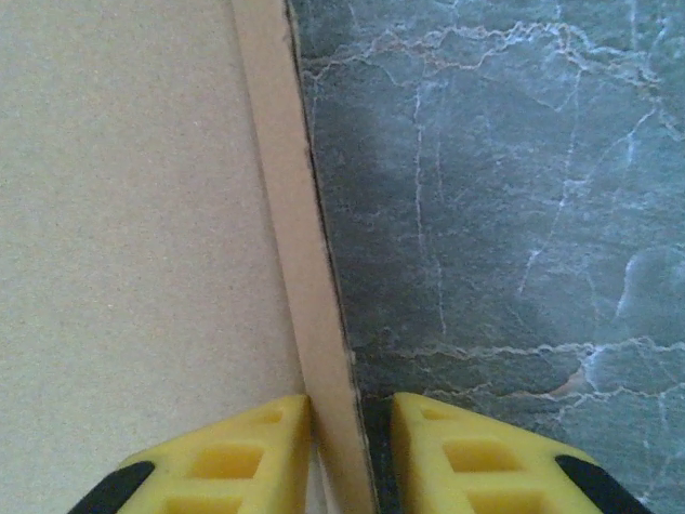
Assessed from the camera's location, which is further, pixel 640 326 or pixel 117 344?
pixel 117 344

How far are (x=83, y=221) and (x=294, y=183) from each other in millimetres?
56

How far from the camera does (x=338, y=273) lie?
92 millimetres

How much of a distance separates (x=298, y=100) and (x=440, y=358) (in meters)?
0.059

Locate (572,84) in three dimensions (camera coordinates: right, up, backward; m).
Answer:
(0.043, 0.032, -0.078)

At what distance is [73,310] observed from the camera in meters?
0.103

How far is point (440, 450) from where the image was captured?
0.220 feet

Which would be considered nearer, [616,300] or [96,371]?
[616,300]

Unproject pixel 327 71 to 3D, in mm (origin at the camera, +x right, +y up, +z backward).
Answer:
(-3, 39, -87)

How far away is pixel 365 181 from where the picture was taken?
0.089 m

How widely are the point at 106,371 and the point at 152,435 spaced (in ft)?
0.063

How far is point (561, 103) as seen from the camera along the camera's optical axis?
0.079 m

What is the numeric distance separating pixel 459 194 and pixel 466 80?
0.022 metres

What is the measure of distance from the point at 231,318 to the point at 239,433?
2.9cm

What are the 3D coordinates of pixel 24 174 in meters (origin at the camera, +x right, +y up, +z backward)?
(-0.076, 0.020, -0.101)

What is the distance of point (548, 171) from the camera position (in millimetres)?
81

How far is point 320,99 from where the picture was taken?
0.088 m

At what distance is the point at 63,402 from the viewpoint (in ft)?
0.351

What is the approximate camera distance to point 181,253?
3.80 inches

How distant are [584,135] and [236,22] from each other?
73 millimetres
